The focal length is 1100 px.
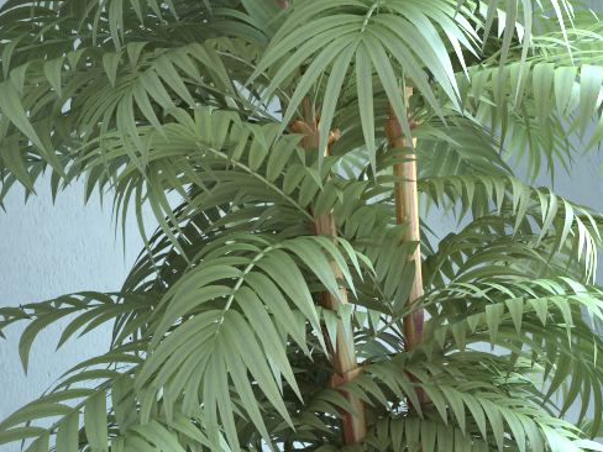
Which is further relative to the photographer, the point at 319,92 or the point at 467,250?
the point at 467,250

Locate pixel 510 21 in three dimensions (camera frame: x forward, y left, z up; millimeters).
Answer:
(738, -142, 138)

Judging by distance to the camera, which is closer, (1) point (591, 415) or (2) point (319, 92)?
(2) point (319, 92)

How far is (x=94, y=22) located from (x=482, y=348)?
66.1 inches

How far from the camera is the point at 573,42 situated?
48.9 inches

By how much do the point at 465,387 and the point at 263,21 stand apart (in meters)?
0.42

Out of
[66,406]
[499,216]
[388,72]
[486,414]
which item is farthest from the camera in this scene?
[499,216]

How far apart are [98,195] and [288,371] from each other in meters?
1.35

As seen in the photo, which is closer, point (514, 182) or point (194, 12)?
point (514, 182)

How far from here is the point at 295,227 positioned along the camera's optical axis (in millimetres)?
1131

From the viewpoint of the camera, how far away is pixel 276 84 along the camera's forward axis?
2.56ft

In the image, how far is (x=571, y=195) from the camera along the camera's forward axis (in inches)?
91.0

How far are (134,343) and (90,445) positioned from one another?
6.7 inches

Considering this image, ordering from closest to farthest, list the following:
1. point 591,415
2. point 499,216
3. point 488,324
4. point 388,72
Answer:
1. point 388,72
2. point 488,324
3. point 499,216
4. point 591,415

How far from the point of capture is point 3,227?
2084 millimetres

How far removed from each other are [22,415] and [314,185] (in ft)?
1.14

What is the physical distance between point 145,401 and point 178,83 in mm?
259

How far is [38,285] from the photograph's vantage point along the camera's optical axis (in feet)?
6.89

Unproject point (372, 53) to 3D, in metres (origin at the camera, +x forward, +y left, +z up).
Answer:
(0.78, -0.05, 0.12)

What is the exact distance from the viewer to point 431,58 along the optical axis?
779 mm

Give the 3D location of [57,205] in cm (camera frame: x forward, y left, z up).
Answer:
(214, 46, 4)

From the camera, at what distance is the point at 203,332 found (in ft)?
2.98

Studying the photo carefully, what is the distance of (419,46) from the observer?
781mm
